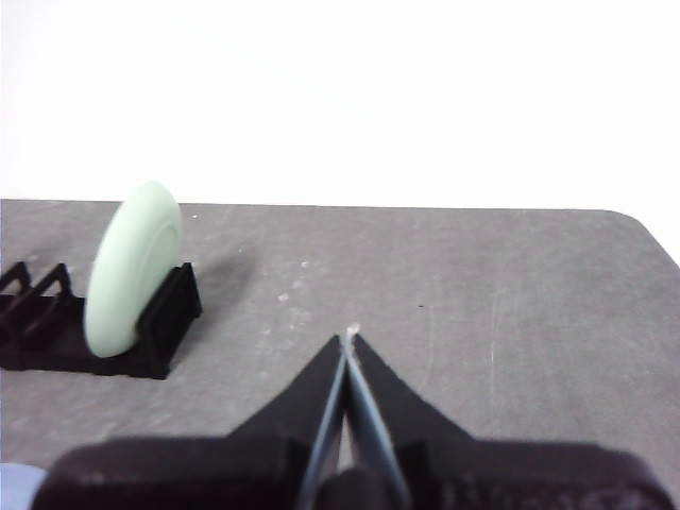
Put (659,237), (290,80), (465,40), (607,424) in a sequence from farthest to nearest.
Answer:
(659,237) > (290,80) > (465,40) > (607,424)

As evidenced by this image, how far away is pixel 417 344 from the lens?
1.857 feet

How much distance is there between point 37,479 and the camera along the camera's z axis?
40.6cm

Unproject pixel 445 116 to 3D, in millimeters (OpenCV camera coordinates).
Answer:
(155, -220, 768)

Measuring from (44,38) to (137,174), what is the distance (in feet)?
0.808

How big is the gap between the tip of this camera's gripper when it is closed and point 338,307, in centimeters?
49.4

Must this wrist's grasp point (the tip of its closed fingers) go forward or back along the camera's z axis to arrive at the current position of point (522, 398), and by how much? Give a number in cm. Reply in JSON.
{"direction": "forward", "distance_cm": 36.4}

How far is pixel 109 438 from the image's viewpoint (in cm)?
46.4

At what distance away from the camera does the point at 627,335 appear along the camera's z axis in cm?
57.3

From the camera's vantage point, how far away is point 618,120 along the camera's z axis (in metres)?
0.746

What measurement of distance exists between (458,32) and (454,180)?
0.231 metres

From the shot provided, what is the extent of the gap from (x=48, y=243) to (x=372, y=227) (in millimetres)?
514

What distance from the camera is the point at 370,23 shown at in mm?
705

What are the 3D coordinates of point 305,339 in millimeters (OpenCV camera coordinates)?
(-52, 104, 576)

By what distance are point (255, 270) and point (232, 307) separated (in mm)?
84

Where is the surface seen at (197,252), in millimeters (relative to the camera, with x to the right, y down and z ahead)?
(-231, -2, 733)

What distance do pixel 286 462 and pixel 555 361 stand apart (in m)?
0.548

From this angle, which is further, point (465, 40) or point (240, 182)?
point (240, 182)

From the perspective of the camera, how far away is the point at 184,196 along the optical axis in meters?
0.878

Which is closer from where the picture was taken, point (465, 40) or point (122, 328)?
point (122, 328)

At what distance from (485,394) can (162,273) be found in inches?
14.75

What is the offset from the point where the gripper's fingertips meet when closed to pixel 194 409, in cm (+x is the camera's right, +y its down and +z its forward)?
(-15.7, 13.4, 35.8)

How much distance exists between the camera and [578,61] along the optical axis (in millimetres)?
708

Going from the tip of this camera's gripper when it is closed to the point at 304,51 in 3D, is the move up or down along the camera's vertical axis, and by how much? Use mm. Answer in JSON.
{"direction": "up", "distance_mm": 334}

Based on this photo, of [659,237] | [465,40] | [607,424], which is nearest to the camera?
[607,424]

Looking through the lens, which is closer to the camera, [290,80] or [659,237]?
[290,80]

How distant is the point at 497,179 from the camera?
81.4 cm
